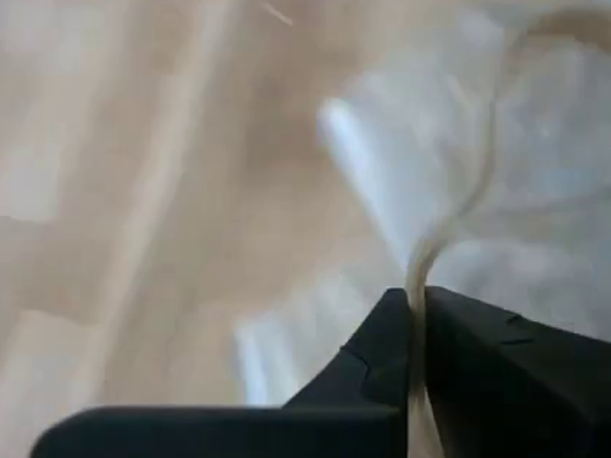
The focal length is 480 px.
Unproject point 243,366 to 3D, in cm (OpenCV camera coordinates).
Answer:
(-1.9, 4.3, 15.4)

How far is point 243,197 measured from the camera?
173 mm

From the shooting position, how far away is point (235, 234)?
0.170 m

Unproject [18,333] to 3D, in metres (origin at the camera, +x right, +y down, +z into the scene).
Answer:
(-0.114, 0.042, 0.205)

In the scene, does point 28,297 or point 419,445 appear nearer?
point 419,445

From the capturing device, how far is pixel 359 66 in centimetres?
16.7

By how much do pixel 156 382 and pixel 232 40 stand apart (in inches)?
5.30

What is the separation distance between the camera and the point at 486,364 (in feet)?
0.209

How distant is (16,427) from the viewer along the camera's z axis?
19.0cm

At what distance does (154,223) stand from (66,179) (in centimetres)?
5.9

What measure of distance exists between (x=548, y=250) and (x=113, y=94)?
0.632 feet

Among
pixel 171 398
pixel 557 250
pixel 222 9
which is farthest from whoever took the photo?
pixel 222 9

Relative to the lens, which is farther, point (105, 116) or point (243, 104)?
point (105, 116)

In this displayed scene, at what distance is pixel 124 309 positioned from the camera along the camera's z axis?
7.22 inches

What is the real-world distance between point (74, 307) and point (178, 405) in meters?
0.064

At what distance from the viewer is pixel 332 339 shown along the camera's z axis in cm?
14.3

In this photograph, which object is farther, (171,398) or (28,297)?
(28,297)

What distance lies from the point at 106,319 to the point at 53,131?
0.101 metres

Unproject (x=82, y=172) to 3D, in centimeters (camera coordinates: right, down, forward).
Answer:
(-9.4, -2.4, 21.6)

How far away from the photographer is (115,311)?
185 millimetres

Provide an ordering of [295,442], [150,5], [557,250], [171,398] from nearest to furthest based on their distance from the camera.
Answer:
[295,442] → [557,250] → [171,398] → [150,5]

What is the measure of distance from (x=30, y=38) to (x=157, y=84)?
4.14 inches

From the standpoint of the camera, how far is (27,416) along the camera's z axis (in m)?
0.190
